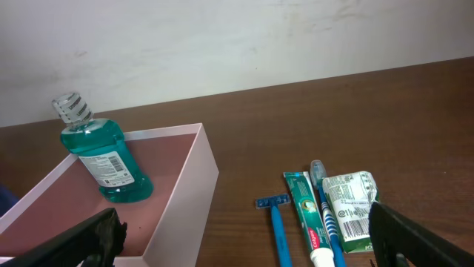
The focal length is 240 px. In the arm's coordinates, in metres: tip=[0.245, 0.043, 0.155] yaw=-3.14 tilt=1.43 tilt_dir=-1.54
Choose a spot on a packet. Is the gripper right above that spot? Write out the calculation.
Packet: pixel (352, 208)
Spot straight below the gripper: below the image
Error right in the image: about 0.091 m
Error up in the image: about 0.102 m
Image right, in the arm's axes = (cos(yaw), sin(yaw)) = (cos(-3.14), sin(-3.14)) = (-1.000, -0.002)
Image up, in the arm's axes = (-sin(yaw), cos(yaw)) = (0.002, -1.000)
Move = error right * image right + error up * image up = 0.091 * (-1.000, -0.002) + 0.102 * (0.002, -1.000) = (-0.091, -0.102) m
New position = tip + move = (0.245, 0.043) + (-0.091, -0.102) = (0.154, -0.059) m
Length of the move = sqrt((-0.091)^2 + (-0.102)^2) = 0.137 m
Lined up (within 0.02 m)? 0.137 >= 0.02, so no
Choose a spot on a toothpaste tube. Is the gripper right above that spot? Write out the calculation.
Toothpaste tube: pixel (304, 208)
Spot straight below the gripper: below the image
Error right in the image: about 0.047 m
Error up in the image: about 0.121 m
Image right, in the arm's axes = (cos(yaw), sin(yaw)) = (cos(-3.14), sin(-3.14)) = (-1.000, -0.002)
Image up, in the arm's axes = (-sin(yaw), cos(yaw)) = (0.002, -1.000)
Move = error right * image right + error up * image up = 0.047 * (-1.000, -0.002) + 0.121 * (0.002, -1.000) = (-0.047, -0.121) m
New position = tip + move = (0.245, 0.043) + (-0.047, -0.121) = (0.198, -0.078) m
Length of the move = sqrt((-0.047)^2 + (-0.121)^2) = 0.130 m
Lined up (within 0.02 m)? 0.130 >= 0.02, so no
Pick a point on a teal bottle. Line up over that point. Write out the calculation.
Teal bottle: pixel (107, 167)
Spot straight below the gripper: below the image
Error right in the image: about -0.193 m
Error up in the image: about 0.180 m
Image right, in the arm's axes = (cos(yaw), sin(yaw)) = (cos(-3.14), sin(-3.14)) = (-1.000, -0.002)
Image up, in the arm's axes = (-sin(yaw), cos(yaw)) = (0.002, -1.000)
Move = error right * image right + error up * image up = -0.193 * (-1.000, -0.002) + 0.180 * (0.002, -1.000) = (0.193, -0.180) m
New position = tip + move = (0.245, 0.043) + (0.193, -0.180) = (0.438, -0.137) m
Length of the move = sqrt(0.193^2 + (-0.180)^2) = 0.264 m
Lined up already (within 0.02 m)? 0.264 >= 0.02, so no
